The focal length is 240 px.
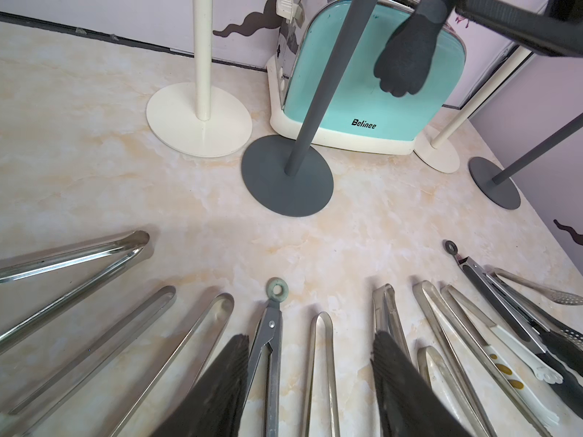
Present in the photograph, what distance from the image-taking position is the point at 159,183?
0.962 feet

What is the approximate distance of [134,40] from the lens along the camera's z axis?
0.414 metres

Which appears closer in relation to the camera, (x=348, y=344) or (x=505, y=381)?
(x=348, y=344)

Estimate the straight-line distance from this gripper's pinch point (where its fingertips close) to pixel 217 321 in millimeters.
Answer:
173

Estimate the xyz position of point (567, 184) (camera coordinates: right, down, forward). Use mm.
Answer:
(663, -77, 535)

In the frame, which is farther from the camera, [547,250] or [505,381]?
[547,250]

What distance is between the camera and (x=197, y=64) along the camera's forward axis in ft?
0.948

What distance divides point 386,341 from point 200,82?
1.087ft

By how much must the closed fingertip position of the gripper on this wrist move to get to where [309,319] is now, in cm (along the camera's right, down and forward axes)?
(1.4, 5.7, 17.4)

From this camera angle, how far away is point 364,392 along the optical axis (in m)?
0.253

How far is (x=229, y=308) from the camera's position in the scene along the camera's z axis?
0.253 metres

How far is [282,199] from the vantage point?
13.05 inches

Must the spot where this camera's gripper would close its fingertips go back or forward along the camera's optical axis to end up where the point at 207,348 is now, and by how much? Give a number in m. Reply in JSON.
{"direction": "forward", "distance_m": 0.136}

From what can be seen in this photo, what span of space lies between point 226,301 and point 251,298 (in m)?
0.025

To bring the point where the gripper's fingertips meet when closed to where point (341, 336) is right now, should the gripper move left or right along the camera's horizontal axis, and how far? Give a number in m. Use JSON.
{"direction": "right", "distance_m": 0.050}

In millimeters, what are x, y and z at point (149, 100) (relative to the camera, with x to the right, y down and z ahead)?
(-190, -149, 337)

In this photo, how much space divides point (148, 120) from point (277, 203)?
0.630 ft

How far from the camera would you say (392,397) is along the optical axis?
73 mm

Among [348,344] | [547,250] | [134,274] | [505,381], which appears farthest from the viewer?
[547,250]

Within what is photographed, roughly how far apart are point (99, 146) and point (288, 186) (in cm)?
22.4

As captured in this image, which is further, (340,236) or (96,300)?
(340,236)

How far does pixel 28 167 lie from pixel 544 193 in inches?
37.84

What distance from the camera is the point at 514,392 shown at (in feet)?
0.947

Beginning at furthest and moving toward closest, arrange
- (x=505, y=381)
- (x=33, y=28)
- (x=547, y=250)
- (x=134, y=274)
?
(x=547, y=250)
(x=33, y=28)
(x=505, y=381)
(x=134, y=274)

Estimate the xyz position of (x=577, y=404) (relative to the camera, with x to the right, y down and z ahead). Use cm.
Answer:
(37.4, 22.9, 30.0)

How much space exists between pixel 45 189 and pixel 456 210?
0.584 meters

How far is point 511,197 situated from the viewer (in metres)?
0.519
